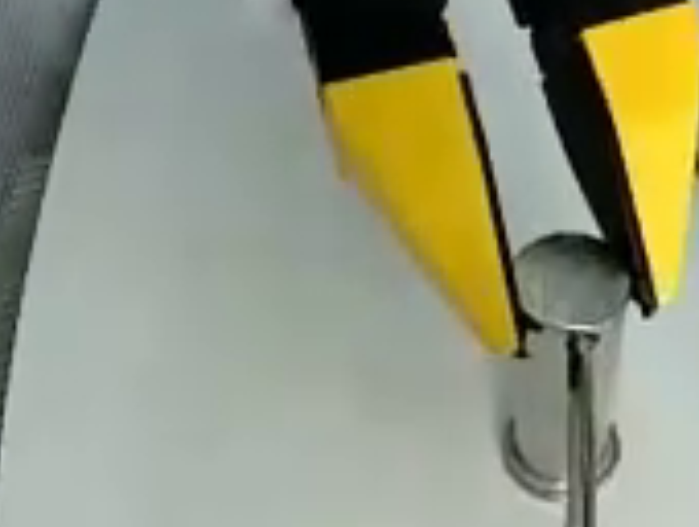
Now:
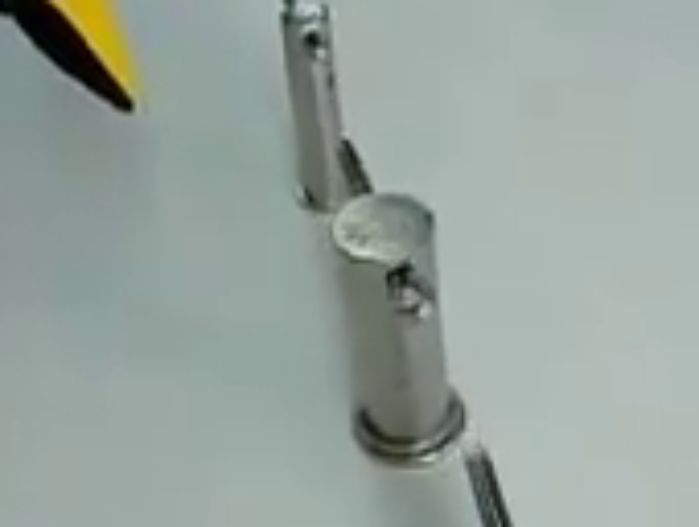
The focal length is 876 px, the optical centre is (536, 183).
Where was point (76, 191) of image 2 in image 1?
hidden
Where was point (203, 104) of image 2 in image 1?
hidden
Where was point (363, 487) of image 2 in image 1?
out of view
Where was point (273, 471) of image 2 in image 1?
[688, 496]
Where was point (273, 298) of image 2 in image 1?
hidden
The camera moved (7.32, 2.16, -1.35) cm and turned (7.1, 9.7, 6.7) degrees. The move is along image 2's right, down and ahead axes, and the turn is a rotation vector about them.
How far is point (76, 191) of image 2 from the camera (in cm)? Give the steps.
Same point in image 1: hidden, so can't triangulate
Depth by eye ≈ 26.3 cm
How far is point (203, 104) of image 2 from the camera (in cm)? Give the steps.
Same point in image 1: hidden, so can't triangulate
Depth by eye ≈ 30.3 cm
